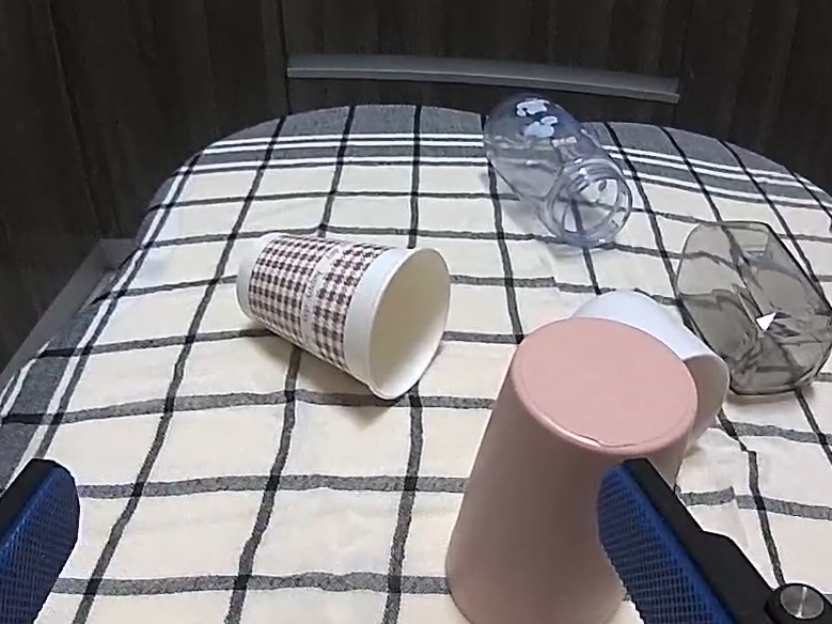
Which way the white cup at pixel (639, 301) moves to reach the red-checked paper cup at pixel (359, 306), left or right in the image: left.
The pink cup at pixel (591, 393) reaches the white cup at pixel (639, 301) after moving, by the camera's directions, 67 millimetres right, 22 millimetres up and 106 millimetres forward.
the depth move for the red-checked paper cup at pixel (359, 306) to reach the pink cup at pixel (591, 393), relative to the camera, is closer
